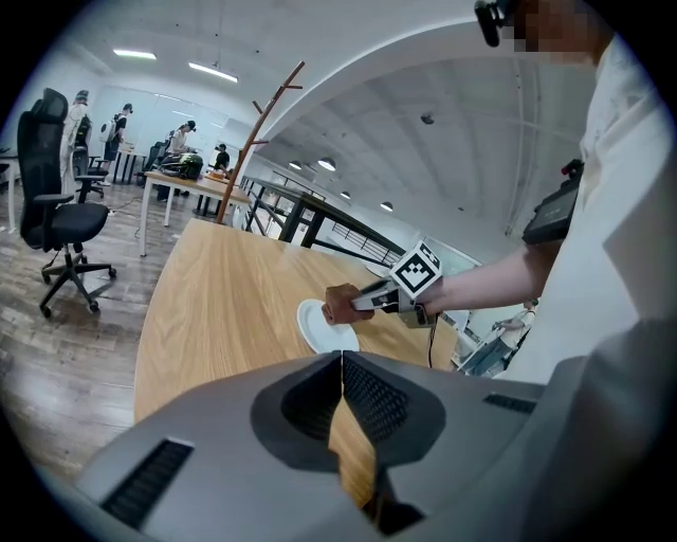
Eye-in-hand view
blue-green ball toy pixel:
No blue-green ball toy visible
